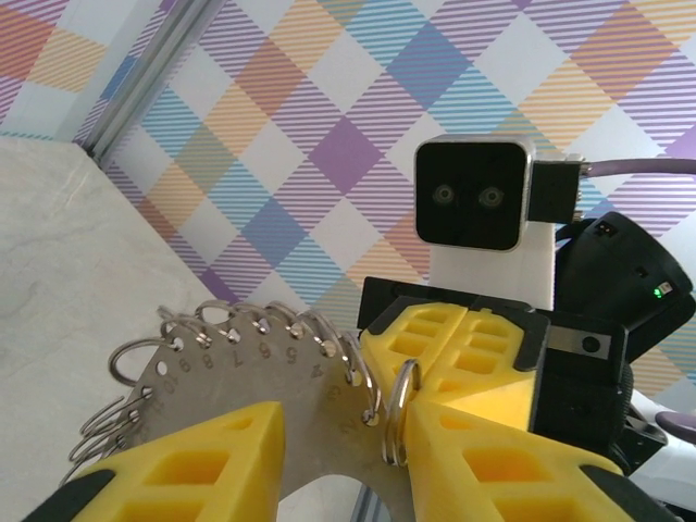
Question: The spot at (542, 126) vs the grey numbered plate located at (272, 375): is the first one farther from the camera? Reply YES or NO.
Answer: YES

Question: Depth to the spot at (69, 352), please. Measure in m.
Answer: 0.431 metres

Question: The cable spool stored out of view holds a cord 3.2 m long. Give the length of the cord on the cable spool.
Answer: The cord on the cable spool is 3.2 m long.

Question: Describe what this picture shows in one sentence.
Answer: Yellow robot gripper fingers are near a grey metal plate with numbered holes and metal rings, with another gripper and a camera in front of a colourful checked background.

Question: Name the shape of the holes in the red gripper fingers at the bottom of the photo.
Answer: The fingers are yellow, not red.

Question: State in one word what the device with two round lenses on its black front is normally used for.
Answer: Imaging

